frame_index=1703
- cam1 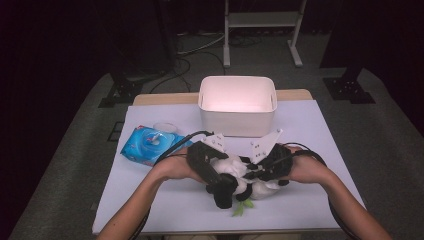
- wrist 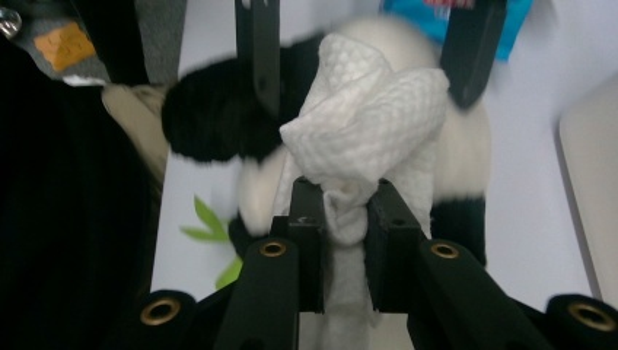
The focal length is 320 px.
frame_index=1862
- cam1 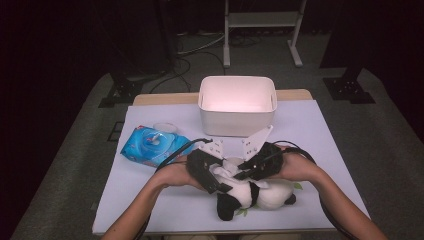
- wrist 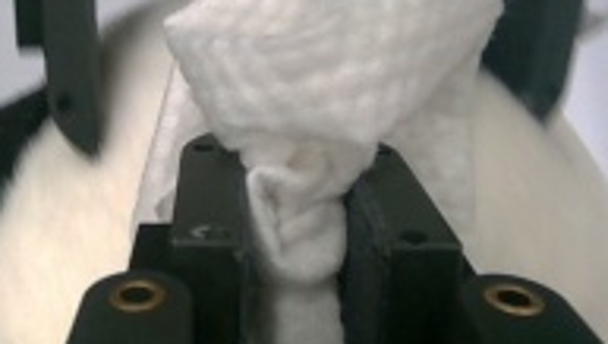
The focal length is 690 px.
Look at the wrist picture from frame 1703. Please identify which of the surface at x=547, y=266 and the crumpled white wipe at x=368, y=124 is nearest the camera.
The crumpled white wipe at x=368, y=124.
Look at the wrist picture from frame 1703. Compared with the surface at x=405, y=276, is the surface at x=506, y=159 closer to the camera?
No.
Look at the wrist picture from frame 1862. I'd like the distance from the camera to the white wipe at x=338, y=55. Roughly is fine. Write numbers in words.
Three inches.
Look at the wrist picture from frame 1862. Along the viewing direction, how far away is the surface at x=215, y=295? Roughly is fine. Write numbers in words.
Three inches.
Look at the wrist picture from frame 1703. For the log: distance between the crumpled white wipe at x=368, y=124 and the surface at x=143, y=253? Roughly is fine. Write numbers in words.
Twelve inches.
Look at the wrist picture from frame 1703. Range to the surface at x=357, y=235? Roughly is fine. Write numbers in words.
Four inches.
